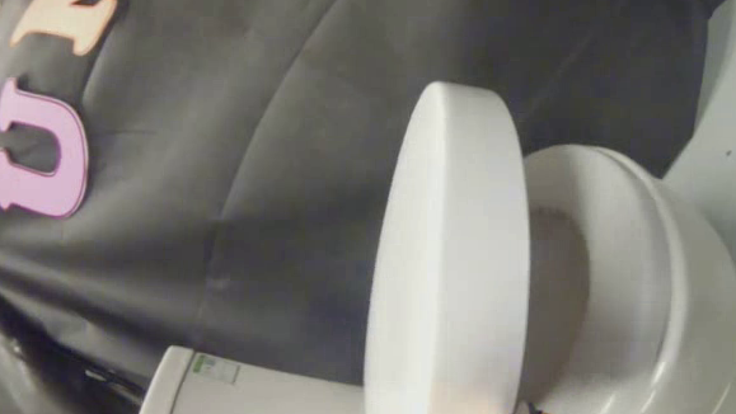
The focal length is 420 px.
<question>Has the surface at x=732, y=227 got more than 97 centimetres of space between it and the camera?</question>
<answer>No</answer>
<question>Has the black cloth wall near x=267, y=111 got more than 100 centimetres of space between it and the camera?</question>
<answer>No</answer>
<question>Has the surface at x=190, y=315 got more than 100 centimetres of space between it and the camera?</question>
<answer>No</answer>
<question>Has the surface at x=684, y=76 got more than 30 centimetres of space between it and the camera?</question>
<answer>Yes</answer>
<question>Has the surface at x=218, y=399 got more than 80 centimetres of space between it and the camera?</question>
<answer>No</answer>
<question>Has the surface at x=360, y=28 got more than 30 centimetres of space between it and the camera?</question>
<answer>Yes</answer>
